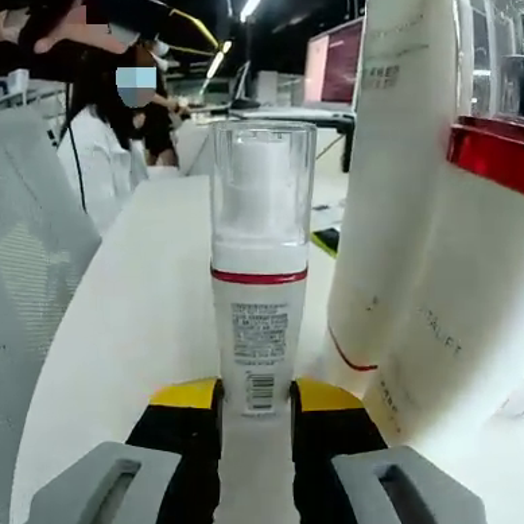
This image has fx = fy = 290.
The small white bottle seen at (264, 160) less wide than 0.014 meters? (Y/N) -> N.
